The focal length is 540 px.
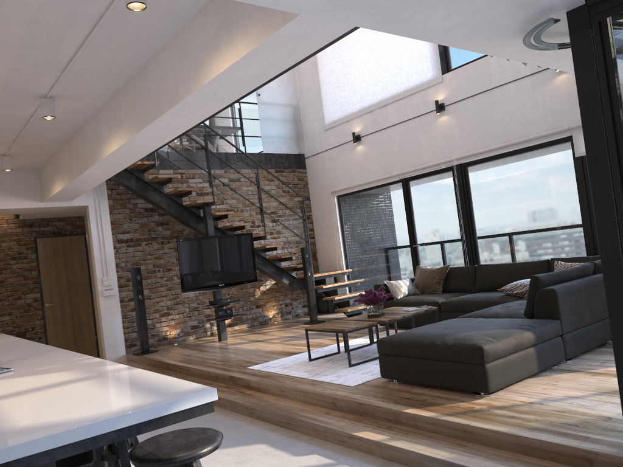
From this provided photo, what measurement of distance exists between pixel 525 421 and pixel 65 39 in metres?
3.67

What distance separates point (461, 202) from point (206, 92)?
4.75 m

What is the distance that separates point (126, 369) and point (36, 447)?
851mm

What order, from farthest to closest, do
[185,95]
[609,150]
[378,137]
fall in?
[378,137], [185,95], [609,150]

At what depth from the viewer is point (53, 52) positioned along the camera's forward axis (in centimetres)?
369

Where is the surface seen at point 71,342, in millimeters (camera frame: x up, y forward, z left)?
(-1656, 8909, 3964)

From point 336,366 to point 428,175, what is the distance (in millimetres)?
3843

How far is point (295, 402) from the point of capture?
4359 millimetres

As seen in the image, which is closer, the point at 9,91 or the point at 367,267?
the point at 9,91

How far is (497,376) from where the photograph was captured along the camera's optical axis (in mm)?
3551

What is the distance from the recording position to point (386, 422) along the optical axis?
358cm

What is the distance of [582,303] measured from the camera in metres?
4.34

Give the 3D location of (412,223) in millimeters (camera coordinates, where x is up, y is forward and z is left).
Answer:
(278, 8182, -1527)

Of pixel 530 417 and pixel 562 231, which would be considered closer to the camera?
pixel 530 417

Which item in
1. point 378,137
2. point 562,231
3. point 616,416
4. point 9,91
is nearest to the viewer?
point 616,416

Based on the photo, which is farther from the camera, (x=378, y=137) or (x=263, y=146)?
(x=263, y=146)

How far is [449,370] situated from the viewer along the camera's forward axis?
3718 mm

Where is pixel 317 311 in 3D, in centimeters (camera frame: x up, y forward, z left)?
(-127, 986, -12)

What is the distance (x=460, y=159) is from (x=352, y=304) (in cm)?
283

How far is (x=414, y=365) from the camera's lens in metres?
3.97

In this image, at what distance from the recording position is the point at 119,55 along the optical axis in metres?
3.88

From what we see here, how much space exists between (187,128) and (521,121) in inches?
166

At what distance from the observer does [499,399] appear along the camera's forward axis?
3.45 metres
